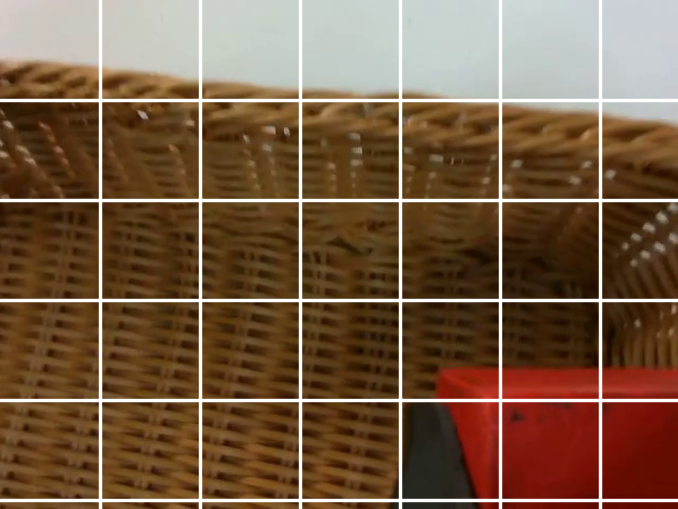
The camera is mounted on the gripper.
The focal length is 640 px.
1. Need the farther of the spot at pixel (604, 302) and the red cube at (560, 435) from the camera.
spot at pixel (604, 302)
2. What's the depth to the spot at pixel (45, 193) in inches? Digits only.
9.7
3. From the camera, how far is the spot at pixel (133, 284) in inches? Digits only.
9.5
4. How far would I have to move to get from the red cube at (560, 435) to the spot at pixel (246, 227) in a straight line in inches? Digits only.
6.8
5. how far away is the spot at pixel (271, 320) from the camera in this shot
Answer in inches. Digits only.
9.2
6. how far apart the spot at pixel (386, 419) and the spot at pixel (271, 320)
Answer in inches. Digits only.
2.1
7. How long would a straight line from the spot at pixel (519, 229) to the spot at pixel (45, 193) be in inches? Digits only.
6.9
